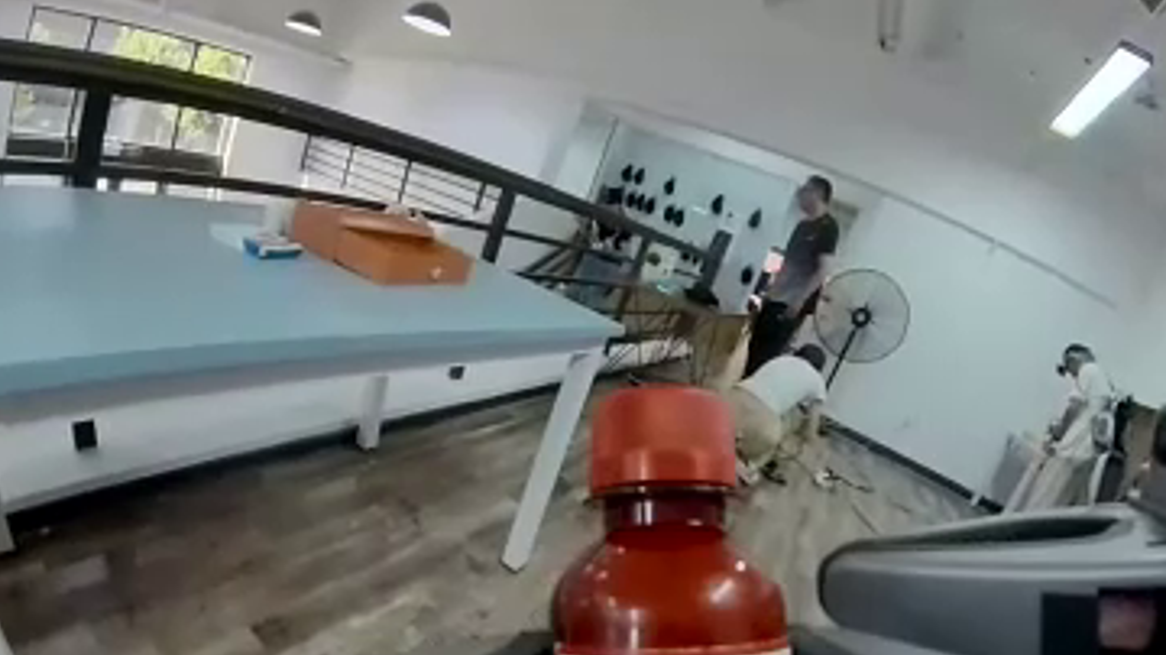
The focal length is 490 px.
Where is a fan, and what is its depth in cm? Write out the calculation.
Position in the image: (863, 312)
Edges: (852, 270), (872, 362)
Size in the image = √((872 − 852)² + (362 − 270)²) = 94 px
Real size ≈ 81.9 cm
Distance from the camera = focal length × real size ÷ size in the image = 490 × 81.9 ÷ 94 = 426.9 cm
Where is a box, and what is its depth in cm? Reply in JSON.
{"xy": [387, 254], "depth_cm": 70.2}
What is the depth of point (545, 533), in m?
1.54
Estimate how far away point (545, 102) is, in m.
4.78
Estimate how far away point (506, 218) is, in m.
1.87
